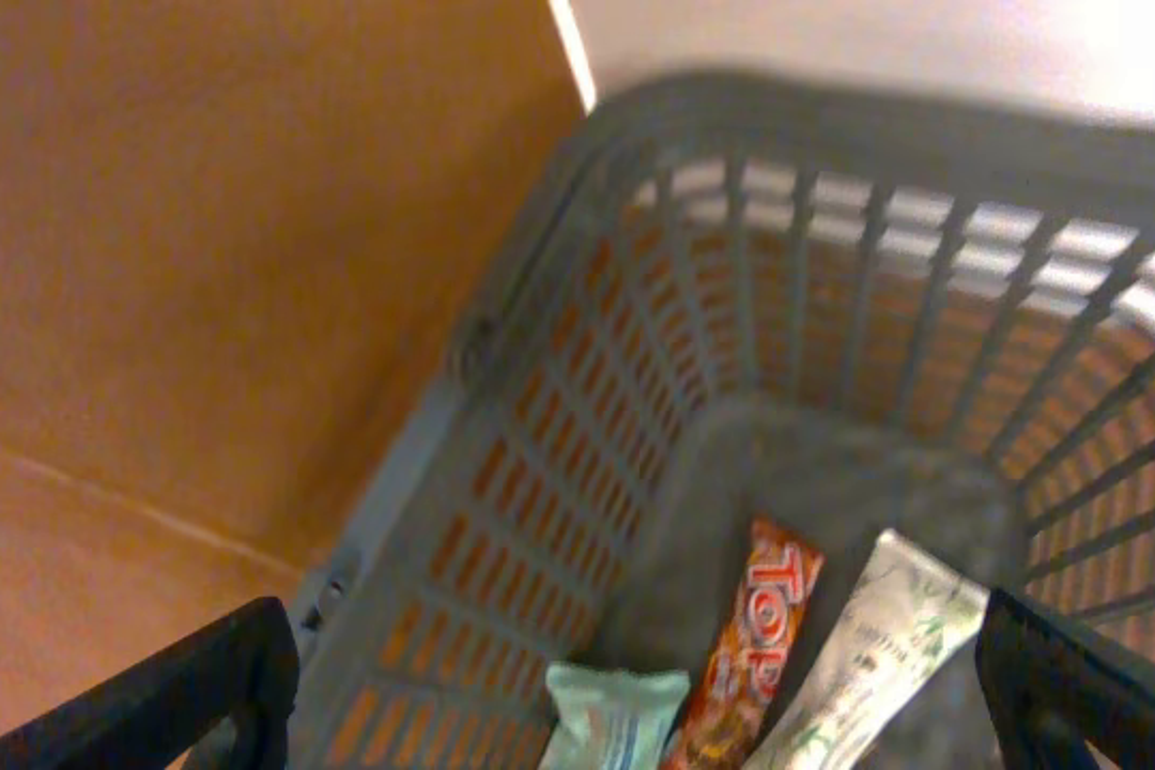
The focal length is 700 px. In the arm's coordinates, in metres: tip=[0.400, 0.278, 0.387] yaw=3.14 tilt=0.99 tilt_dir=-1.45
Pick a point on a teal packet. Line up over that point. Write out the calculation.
Teal packet: at (619, 704)
Spot straight below the gripper: (751, 746)
Gap right in the picture ~ -0.073 m
Gap up in the picture ~ 0.021 m
Picture right, in the arm's axes = (cos(yaw), sin(yaw)) = (cos(3.14), sin(3.14)) = (-1.000, 0.002)
Picture up, in the arm's axes = (-sin(yaw), cos(yaw)) = (-0.002, -1.000)
Move = gap right * picture right + gap up * picture up = -0.073 * (-1.000, 0.002) + 0.021 * (-0.002, -1.000) = (0.073, -0.021) m
Target = tip + move = (0.400, 0.278) + (0.073, -0.021) = (0.473, 0.257) m
Length of the move = sqrt(0.073**2 + (-0.021)**2) = 0.076 m
Lined up already (within 0.02 m)? 0.076 >= 0.02, so no
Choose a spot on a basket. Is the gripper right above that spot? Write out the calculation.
Basket: at (860, 313)
Spot straight below the gripper: (751, 746)
Gap right in the picture ~ 0.081 m
Gap up in the picture ~ 0.212 m
Picture right, in the arm's axes = (cos(yaw), sin(yaw)) = (cos(3.14), sin(3.14)) = (-1.000, 0.002)
Picture up, in the arm's axes = (-sin(yaw), cos(yaw)) = (-0.002, -1.000)
Move = gap right * picture right + gap up * picture up = 0.081 * (-1.000, 0.002) + 0.212 * (-0.002, -1.000) = (-0.081, -0.212) m
Target = tip + move = (0.400, 0.278) + (-0.081, -0.212) = (0.319, 0.066) m
Length of the move = sqrt((-0.081)**2 + (-0.212)**2) = 0.227 m
Lined up (within 0.02 m)? 0.227 >= 0.02, so no
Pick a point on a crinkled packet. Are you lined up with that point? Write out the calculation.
Crinkled packet: at (709, 734)
Spot straight below the gripper: (751, 746)
Gap right in the picture ~ -0.024 m
Gap up in the picture ~ 0.006 m
Picture right, in the arm's axes = (cos(yaw), sin(yaw)) = (cos(3.14), sin(3.14)) = (-1.000, 0.002)
Picture up, in the arm's axes = (-sin(yaw), cos(yaw)) = (-0.002, -1.000)
Move = gap right * picture right + gap up * picture up = -0.024 * (-1.000, 0.002) + 0.006 * (-0.002, -1.000) = (0.024, -0.006) m
Target = tip + move = (0.400, 0.278) + (0.024, -0.006) = (0.424, 0.272) m
Length of the move = sqrt(0.024**2 + (-0.006)**2) = 0.025 m
Lined up (within 0.02 m)? 0.025 >= 0.02, so no
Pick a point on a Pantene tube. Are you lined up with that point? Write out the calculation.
Pantene tube: at (918, 606)
Spot straight below the gripper: (751, 746)
Gap right in the picture ~ 0.102 m
Gap up in the picture ~ 0.072 m
Picture right, in the arm's axes = (cos(yaw), sin(yaw)) = (cos(3.14), sin(3.14)) = (-1.000, 0.002)
Picture up, in the arm's axes = (-sin(yaw), cos(yaw)) = (-0.002, -1.000)
Move = gap right * picture right + gap up * picture up = 0.102 * (-1.000, 0.002) + 0.072 * (-0.002, -1.000) = (-0.102, -0.072) m
Target = tip + move = (0.400, 0.278) + (-0.102, -0.072) = (0.298, 0.206) m
Length of the move = sqrt((-0.102)**2 + (-0.072)**2) = 0.125 m
Lined up (within 0.02 m)? 0.125 >= 0.02, so no
